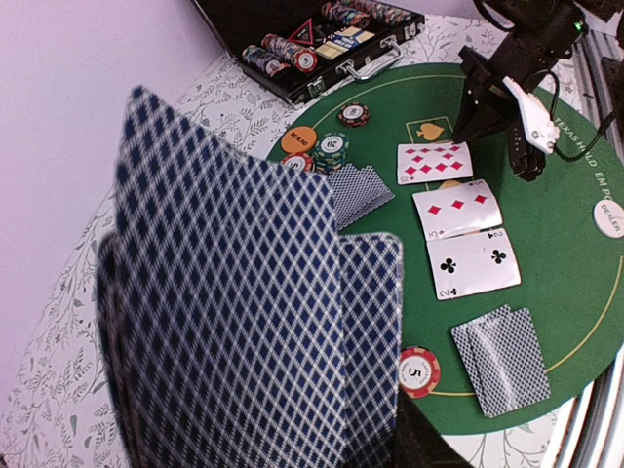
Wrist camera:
Which object, the spot at (64, 277) or the spot at (467, 166), has more distance to the camera?
the spot at (64, 277)
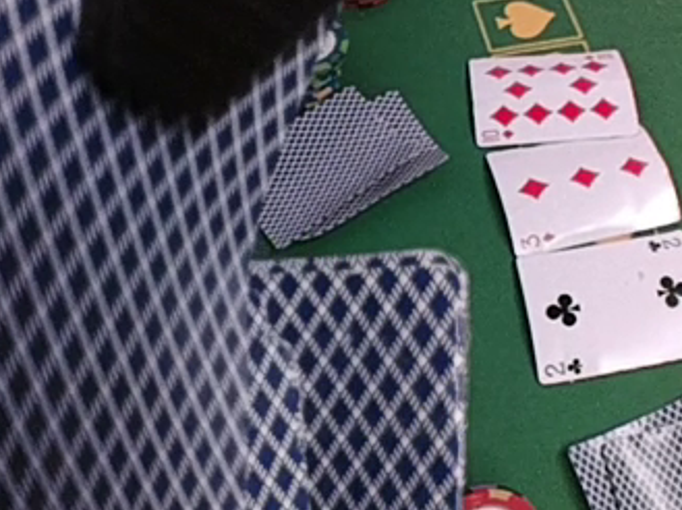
Which object, the spot at (656, 378) or the spot at (177, 295), has more distance to the camera?
the spot at (656, 378)
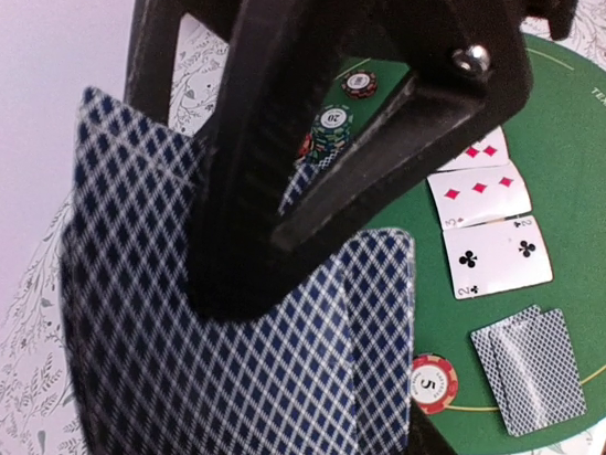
Which object, the spot at (511, 344) or the spot at (384, 325), has more distance to the camera?
the spot at (511, 344)
